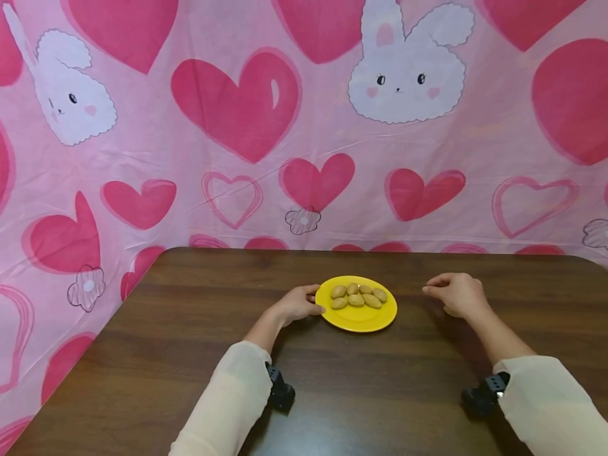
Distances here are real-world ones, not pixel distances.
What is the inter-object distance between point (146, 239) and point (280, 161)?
14.69 inches

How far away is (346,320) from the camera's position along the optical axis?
542 millimetres

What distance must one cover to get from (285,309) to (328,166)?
323 millimetres

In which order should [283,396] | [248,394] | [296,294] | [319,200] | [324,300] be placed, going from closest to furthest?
[248,394] < [283,396] < [296,294] < [324,300] < [319,200]

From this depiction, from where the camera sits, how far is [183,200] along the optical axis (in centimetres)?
66.8

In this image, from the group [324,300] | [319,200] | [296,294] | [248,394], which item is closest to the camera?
[248,394]

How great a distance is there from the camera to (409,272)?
26.04 inches

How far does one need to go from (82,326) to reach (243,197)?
1.337ft

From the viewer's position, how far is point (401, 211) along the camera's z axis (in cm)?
64.9

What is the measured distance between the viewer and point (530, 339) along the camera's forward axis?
1.718 feet

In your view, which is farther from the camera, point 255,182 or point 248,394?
point 255,182

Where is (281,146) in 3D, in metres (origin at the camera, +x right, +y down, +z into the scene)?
(-0.046, -0.179, 0.582)

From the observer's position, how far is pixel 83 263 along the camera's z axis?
45.5 centimetres

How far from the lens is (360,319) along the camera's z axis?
0.54 meters

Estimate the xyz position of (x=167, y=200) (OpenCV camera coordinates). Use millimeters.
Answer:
(-308, -69, 636)

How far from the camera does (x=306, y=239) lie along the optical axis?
0.72m

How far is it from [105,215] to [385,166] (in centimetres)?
56.3

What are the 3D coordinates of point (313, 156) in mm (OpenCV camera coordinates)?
(17, -158, 591)

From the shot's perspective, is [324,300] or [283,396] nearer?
[283,396]

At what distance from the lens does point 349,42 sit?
480mm

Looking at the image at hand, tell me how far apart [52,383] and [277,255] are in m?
0.49

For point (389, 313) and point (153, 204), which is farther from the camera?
point (153, 204)

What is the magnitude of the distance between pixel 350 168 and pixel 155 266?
51.9cm
